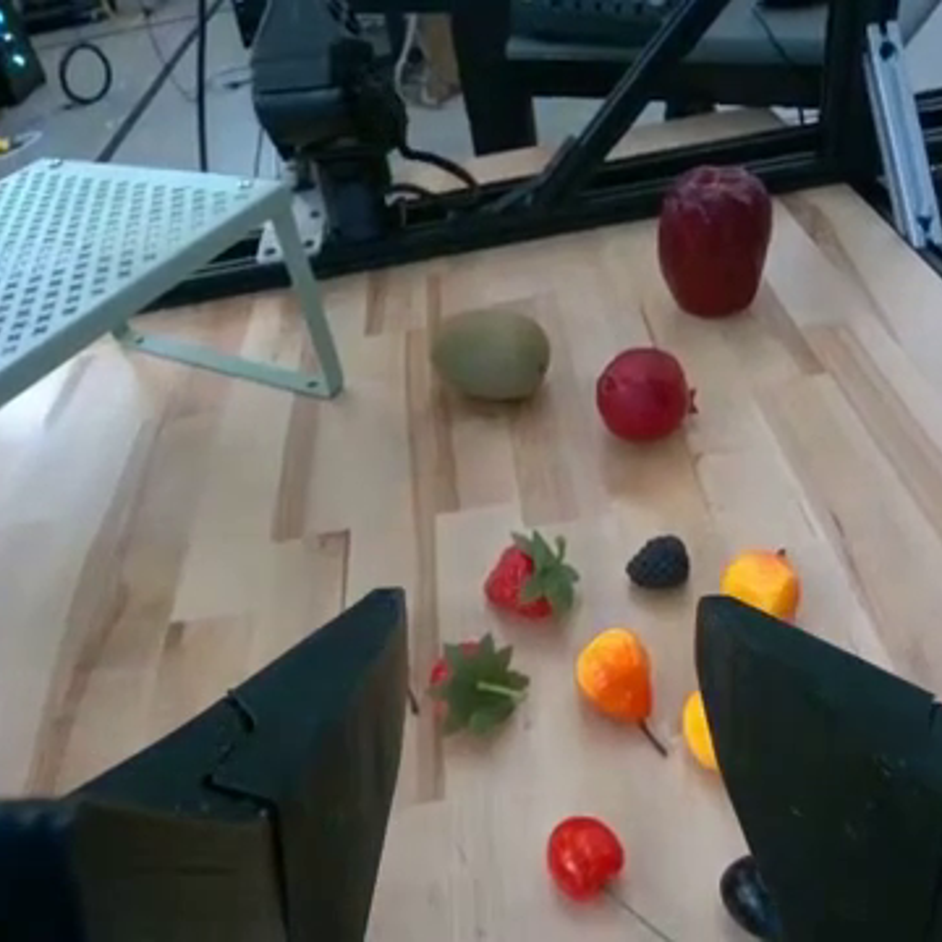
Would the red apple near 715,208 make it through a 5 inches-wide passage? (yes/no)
yes

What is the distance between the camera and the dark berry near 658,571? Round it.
14 inches

